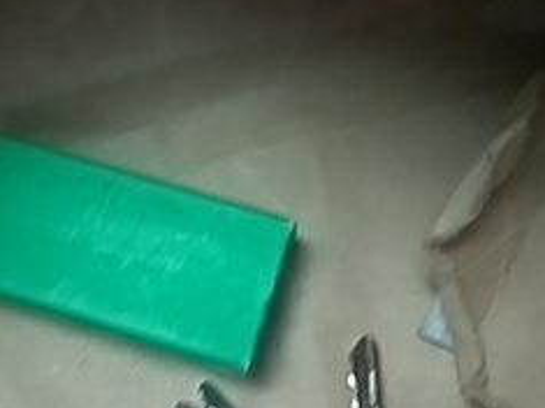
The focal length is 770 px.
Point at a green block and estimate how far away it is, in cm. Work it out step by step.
Pixel: (151, 260)
Edge pixels: (93, 324), (139, 178)
Span in pixels = √((139 − 93)² + (324 − 178)²) = 153 px
Actual span ≈ 2.8 cm
Distance = focal length × actual span / span in pixels = 770 × 2.8 / 153 = 14.1 cm
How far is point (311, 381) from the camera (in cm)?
14.6
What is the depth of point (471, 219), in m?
0.14
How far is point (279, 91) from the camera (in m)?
0.15
